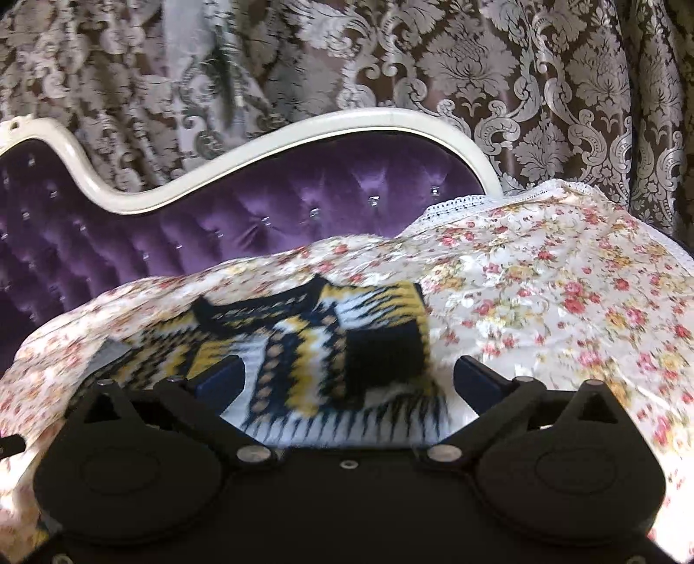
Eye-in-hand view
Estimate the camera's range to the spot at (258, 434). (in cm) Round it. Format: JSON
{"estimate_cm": 23}
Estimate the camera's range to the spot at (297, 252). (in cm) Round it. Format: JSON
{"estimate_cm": 50}
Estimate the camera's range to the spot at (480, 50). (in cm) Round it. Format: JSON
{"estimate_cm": 36}
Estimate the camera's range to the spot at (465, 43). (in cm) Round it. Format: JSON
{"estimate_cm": 36}
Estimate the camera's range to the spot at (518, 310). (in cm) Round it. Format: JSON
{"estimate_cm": 29}
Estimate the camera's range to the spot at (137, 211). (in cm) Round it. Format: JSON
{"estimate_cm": 54}
